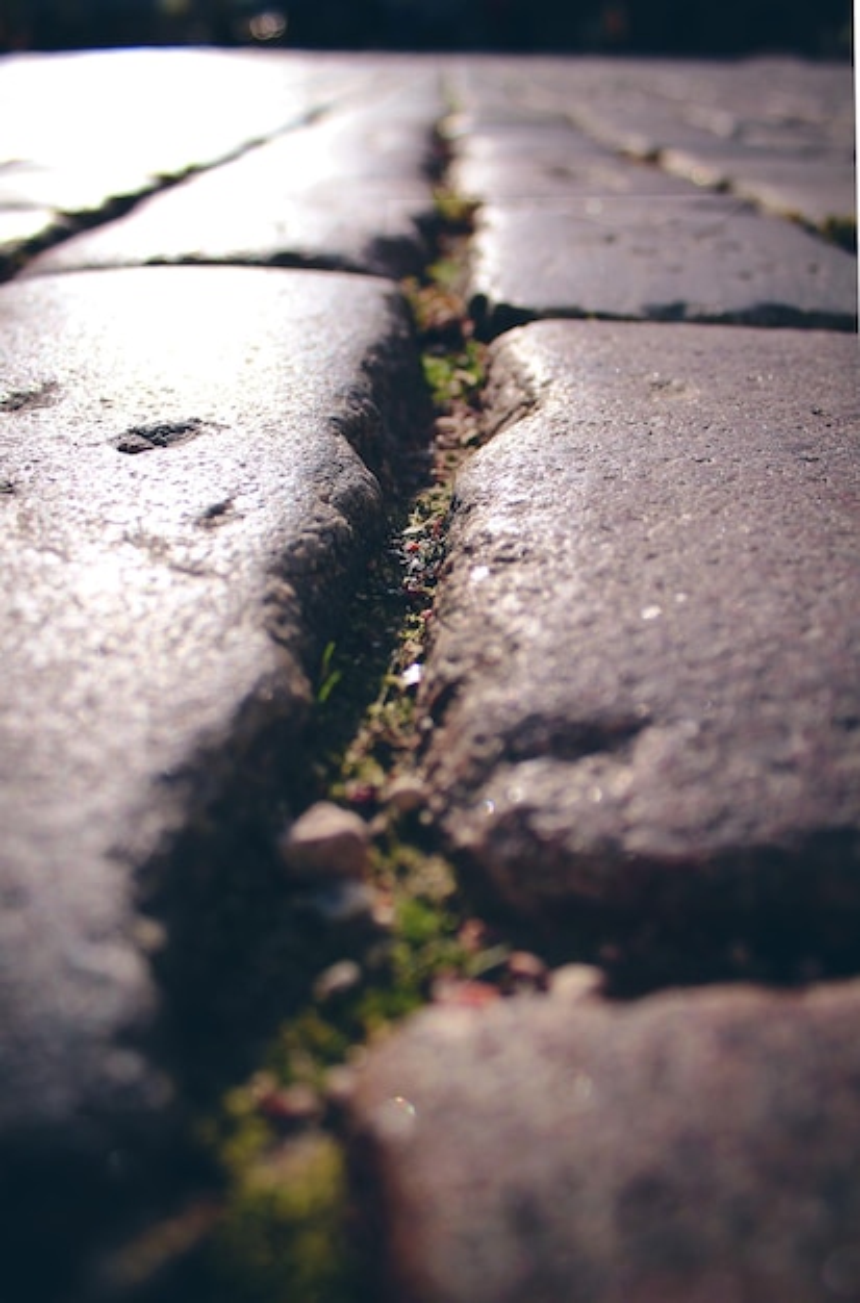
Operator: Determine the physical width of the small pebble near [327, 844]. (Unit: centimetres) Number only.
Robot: 1.3
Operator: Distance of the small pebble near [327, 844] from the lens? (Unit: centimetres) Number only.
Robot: 21.8
